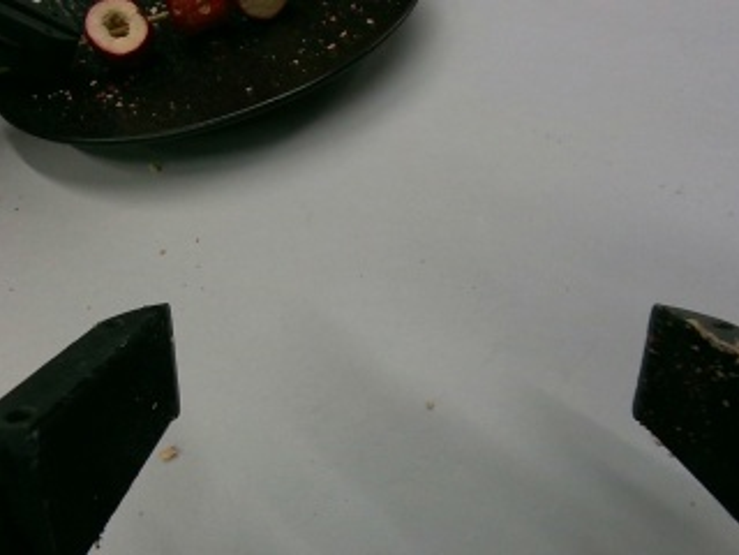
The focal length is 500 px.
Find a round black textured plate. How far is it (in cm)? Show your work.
Location: (215, 75)
Edge pixels: (1, 113), (385, 36)
Span in the image = √((385 − 1)² + (113 − 36)²) = 392 px
Actual span ≈ 16.1 cm
Depth = focal length × actual span / span in the image = 500 × 16.1 / 392 = 20.5 cm
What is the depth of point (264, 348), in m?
0.146
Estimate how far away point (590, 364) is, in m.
0.128
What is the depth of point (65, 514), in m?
0.061
